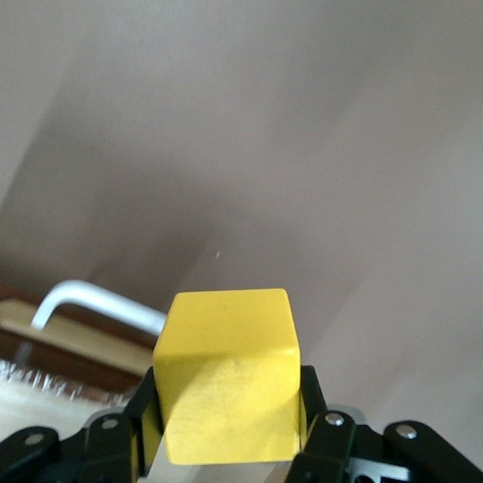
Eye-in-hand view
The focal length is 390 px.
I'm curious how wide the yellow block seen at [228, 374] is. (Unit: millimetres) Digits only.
48
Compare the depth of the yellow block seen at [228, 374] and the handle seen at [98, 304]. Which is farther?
handle
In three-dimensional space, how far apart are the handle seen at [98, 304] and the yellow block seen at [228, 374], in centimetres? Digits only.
13.5
